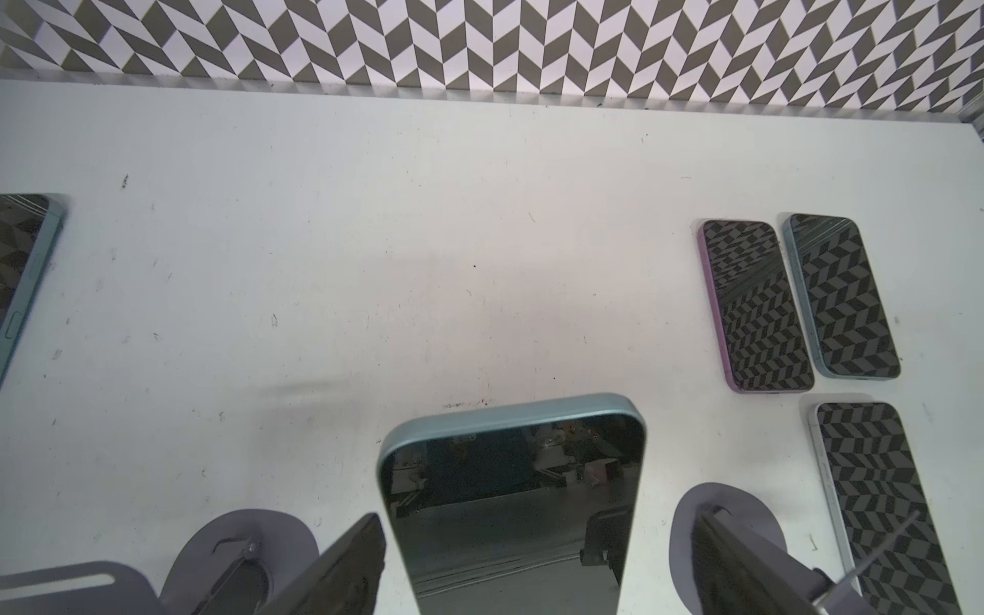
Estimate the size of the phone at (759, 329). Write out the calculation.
Real size ≈ 14.7 cm
Edges: (736, 221), (773, 392)
Size in pixels = √((773 - 736)² + (392 - 221)²) = 175 px
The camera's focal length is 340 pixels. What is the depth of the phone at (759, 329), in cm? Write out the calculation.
Depth = focal length × real size / size in pixels = 340 × 14.7 / 175 = 28.6 cm
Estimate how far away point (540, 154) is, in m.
0.336
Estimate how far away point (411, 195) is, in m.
0.305
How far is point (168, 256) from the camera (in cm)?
26.2
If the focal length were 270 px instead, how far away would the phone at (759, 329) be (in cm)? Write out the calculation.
Depth = focal length × real size / size in pixels = 270 × 14.7 / 175 = 22.7 cm
